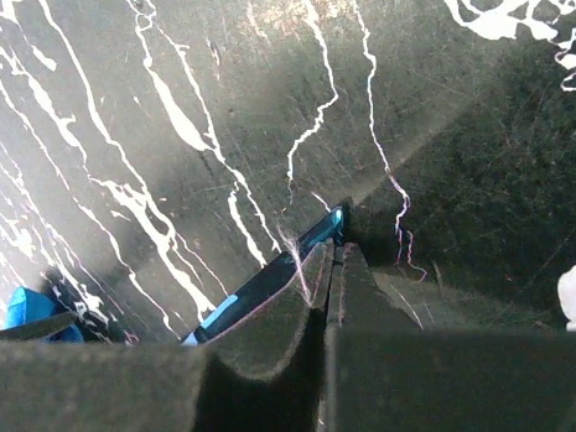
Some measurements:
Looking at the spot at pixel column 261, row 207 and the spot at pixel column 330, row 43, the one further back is the spot at pixel column 261, row 207.
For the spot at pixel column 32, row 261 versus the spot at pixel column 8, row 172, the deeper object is the spot at pixel column 32, row 261.
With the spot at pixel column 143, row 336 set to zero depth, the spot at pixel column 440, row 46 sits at -17.2 centimeters.
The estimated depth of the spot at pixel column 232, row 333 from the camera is 8.6 centimeters.
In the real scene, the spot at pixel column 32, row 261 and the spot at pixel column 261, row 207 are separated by 19.9 centimeters, point to point.
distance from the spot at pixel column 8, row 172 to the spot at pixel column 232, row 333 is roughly 22.3 centimeters
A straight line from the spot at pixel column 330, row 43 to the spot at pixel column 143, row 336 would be 20.0 centimeters long.
